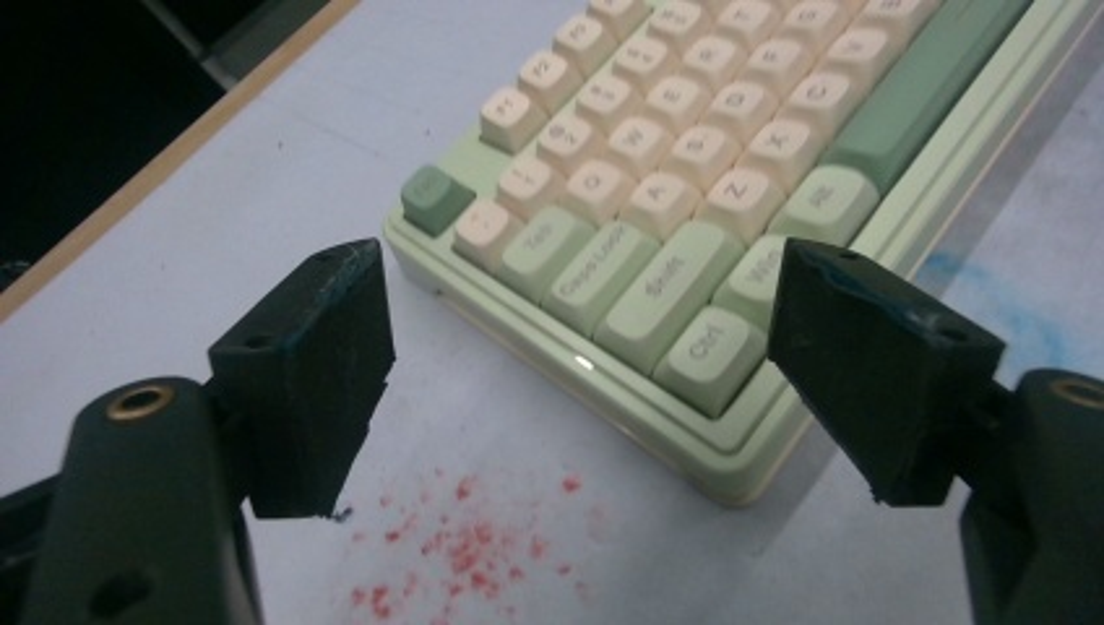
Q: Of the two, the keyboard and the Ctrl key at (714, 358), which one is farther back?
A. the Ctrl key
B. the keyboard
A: B
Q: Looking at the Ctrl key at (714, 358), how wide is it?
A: 0.6 inches.
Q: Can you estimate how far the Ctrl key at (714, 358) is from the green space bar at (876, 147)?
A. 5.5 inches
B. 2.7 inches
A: B
